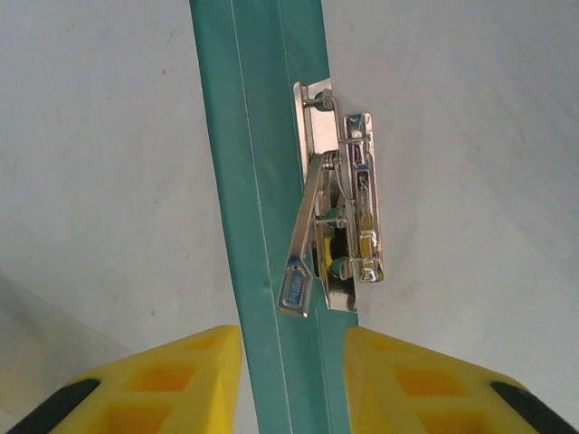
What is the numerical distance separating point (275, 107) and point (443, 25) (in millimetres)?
72

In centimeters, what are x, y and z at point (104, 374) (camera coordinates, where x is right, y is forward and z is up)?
(-3.4, 6.6, -3.0)

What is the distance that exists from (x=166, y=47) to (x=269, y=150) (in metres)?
0.064

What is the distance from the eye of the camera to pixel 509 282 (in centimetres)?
14.5

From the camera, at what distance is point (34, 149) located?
0.565ft

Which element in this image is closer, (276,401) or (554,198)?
(554,198)

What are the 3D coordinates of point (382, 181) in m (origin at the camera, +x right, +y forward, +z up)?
(0.039, 0.147, 0.015)

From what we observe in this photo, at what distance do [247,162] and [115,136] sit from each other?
0.065m

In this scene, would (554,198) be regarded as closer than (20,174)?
Yes

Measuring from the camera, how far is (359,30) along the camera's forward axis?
0.140 m

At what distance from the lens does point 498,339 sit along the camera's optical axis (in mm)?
149

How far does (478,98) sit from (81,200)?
0.182 metres

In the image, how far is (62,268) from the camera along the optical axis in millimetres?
180

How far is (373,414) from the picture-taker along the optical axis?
6.5 centimetres

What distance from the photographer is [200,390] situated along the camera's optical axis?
61mm

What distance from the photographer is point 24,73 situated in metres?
0.167

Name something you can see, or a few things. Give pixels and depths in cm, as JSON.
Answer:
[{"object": "open folder", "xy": [263, 181], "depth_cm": 15.4}]
